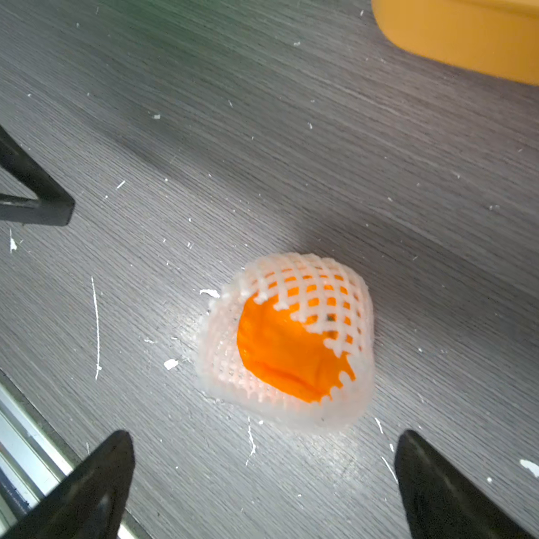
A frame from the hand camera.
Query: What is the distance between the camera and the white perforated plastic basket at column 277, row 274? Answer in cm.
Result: 15 centimetres
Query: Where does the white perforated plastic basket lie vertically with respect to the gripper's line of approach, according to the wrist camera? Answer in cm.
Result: 2 centimetres up
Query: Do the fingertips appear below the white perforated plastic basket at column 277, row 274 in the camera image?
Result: yes
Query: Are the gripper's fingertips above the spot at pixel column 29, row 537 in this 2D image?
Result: yes
